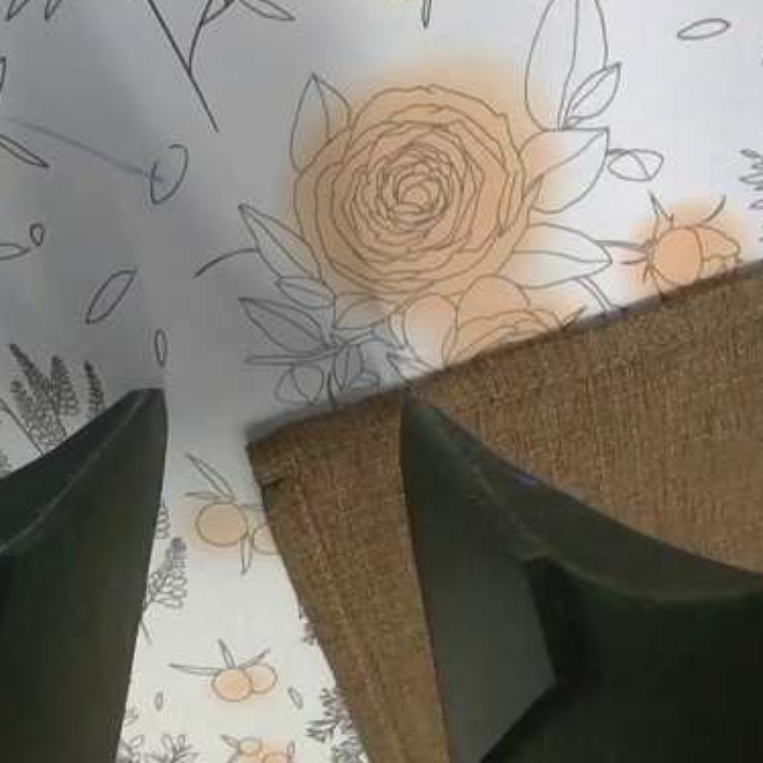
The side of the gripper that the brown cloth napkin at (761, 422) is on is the right.
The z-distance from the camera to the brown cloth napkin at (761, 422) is 16.8 centimetres.
